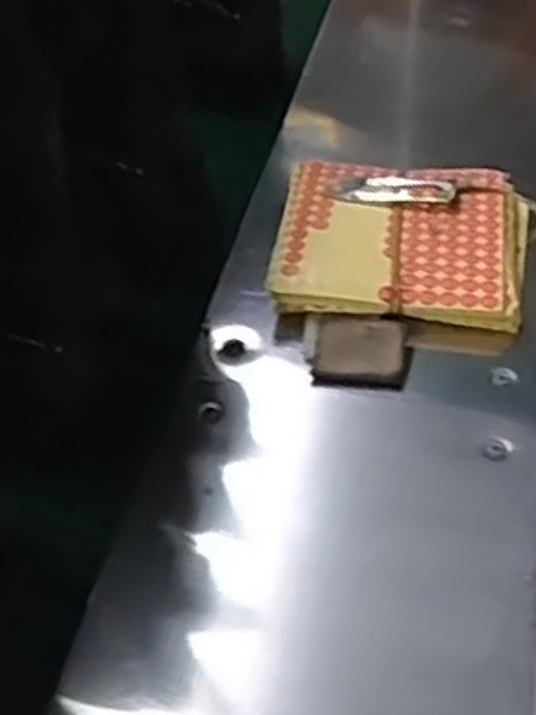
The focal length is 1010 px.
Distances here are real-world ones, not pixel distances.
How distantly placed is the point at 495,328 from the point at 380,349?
9.1 cm

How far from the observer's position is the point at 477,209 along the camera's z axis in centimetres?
77.0

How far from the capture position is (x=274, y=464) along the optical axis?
1013 millimetres

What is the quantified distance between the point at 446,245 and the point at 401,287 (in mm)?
63

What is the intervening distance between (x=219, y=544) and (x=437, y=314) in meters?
0.38

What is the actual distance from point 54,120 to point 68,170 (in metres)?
0.03

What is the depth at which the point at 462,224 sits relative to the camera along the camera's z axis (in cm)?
75.6

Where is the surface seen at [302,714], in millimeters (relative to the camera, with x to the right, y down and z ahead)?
(31, 306, 882)

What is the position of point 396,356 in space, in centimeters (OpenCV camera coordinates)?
(8.5, -0.1, 66.9)

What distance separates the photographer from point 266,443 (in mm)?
1040

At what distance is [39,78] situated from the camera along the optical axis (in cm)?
48.1

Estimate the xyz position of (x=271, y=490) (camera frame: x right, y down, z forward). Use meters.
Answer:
(0.004, 0.129, 0.999)

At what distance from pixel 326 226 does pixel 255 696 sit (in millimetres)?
406

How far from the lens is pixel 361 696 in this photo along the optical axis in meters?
0.90

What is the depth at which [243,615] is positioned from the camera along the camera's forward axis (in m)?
0.93

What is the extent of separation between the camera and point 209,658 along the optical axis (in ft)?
2.95

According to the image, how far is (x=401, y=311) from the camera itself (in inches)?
27.61

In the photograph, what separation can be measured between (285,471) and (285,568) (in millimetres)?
93
